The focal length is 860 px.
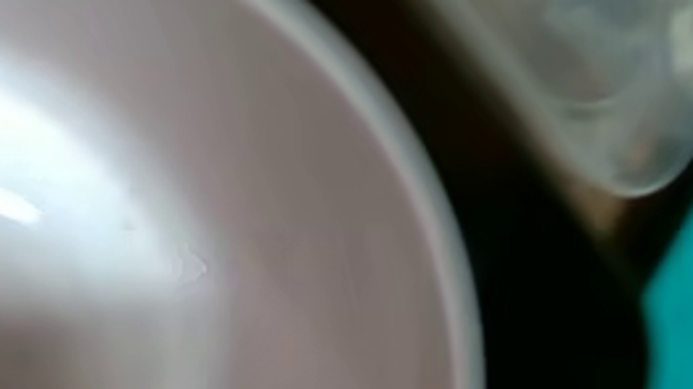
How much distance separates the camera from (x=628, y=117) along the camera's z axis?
0.648ft

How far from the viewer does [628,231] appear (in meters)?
0.21

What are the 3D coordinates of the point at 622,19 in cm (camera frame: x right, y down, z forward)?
(5.9, -3.7, 18.3)

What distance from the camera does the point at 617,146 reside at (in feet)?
0.65

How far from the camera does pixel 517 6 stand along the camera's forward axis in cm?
17.5

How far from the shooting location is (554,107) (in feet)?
0.61

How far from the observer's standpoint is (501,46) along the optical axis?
0.17 metres

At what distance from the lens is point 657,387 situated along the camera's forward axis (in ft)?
0.77

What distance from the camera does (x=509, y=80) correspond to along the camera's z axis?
6.90 inches

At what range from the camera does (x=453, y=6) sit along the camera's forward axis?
0.17 metres
